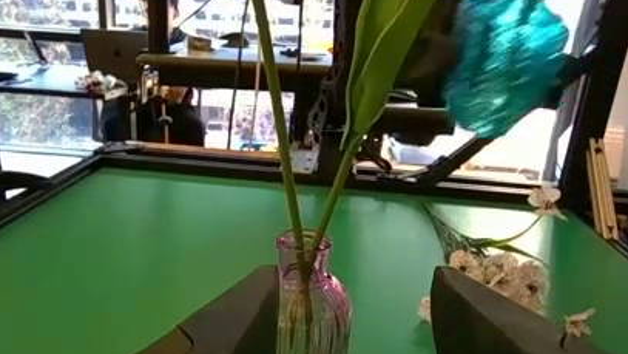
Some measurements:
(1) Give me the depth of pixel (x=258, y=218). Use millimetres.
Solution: about 628 mm
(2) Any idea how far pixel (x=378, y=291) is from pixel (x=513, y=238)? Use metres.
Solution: about 0.233 m
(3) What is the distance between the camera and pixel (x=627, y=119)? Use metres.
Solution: about 3.226 m
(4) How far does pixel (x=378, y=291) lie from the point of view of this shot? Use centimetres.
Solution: about 48.1 cm
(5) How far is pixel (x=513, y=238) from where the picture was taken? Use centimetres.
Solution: about 61.8 cm
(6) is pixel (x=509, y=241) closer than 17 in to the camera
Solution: nope
